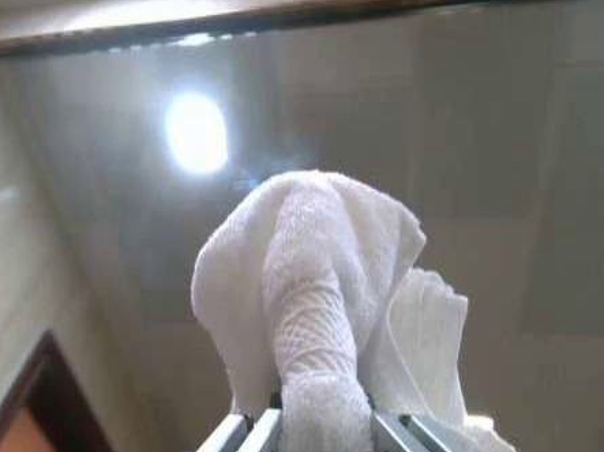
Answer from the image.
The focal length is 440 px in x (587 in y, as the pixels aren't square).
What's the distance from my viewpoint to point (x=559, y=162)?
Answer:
about 100.9 centimetres
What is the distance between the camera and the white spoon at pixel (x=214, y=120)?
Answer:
can't see any white spoon
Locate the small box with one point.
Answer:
not in this picture
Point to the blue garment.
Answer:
blue garment not visible
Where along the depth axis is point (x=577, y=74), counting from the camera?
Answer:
about 92.8 centimetres
